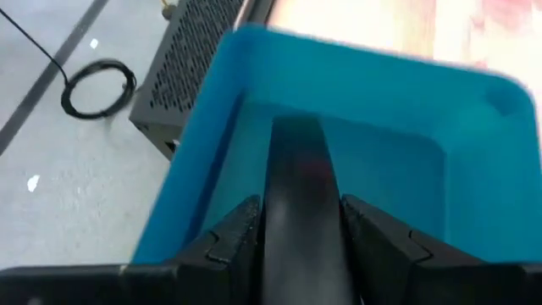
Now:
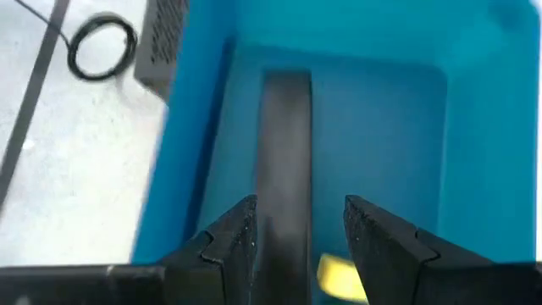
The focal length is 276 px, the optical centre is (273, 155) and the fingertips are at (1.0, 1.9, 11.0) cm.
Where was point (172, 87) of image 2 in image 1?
[188, 124]
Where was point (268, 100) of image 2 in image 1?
[281, 138]
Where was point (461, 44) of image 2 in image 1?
[457, 121]
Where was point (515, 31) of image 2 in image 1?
[510, 116]
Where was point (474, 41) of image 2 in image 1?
[471, 120]
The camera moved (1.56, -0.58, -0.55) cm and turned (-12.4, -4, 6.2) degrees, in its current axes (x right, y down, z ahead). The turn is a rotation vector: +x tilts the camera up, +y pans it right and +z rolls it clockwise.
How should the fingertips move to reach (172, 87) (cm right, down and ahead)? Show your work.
Same point in image 1: (188, 124)
Lens distortion: small
With the camera's turn undone = (188, 124) rotated by (12.4, 4, -6.2) degrees = (199, 71)
Parallax in x = 199 - 172 = 27 px
Pixels from centre = 199 - 273 = -74 px
Depth = (focal length × move right - pixels from centre × move ahead) / parallax = (276 × 1.56 - (-74) × (-0.55)) / 27 = (430.56 - 40.7) / 27 = 389.86 / 27 = 14.4 cm
Right of the camera = (x - centre x) × depth / focal length = (172 - 273) × 14.4 / 276 = -5.3 cm
Down from the camera = (y - centre y) × depth / focal length = (87 - 155) × 14.4 / 276 = -3.5 cm
From the fingertips = (right, down, depth) - fingertips = (-5.3, -3.5, 14.4) - (1.0, 1.9, 11.0) = (-6.3, -5.4, 3.4) cm
Between the fingers? no
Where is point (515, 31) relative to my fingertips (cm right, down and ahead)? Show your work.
Same point in image 1: (510, 116)
Lens distortion: small
With the camera's turn undone = (510, 116) rotated by (12.4, 4, -6.2) degrees = (555, 16)
Parallax in x = 555 - 515 = 40 px
Pixels from centre = 555 - 273 = 282 px
Depth = (focal length × move right - pixels from centre × move ahead) / parallax = (276 × 1.56 - 282 × (-0.55)) / 40 = (430.56 - (-155.1)) / 40 = 585.66 / 40 = 14.6 cm
Right of the camera ≈ 13.0 cm
Down from the camera ≈ -6.7 cm
From the fingertips = (right, down, depth) - fingertips = (13.0, -6.7, 14.6) - (1.0, 1.9, 11.0) = (12.0, -8.6, 3.6) cm
Between the fingers? no
